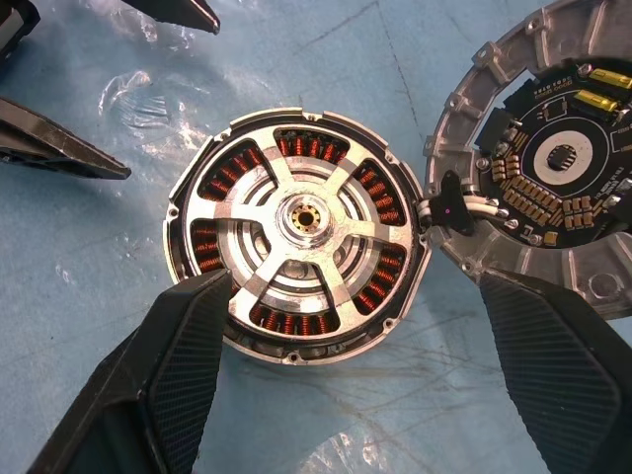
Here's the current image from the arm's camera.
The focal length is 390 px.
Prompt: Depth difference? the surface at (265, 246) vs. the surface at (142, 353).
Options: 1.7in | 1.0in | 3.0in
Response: 3.0in

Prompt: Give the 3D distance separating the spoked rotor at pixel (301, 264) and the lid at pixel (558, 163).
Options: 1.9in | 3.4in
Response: 3.4in

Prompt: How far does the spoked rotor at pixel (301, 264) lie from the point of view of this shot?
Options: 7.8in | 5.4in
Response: 5.4in

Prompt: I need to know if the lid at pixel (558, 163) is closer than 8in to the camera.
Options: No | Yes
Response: Yes

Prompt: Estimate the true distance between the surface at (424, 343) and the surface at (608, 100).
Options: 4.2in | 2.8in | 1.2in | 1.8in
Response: 4.2in

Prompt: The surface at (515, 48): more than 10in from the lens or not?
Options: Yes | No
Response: No

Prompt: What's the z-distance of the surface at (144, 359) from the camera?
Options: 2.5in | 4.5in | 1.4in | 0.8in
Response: 2.5in

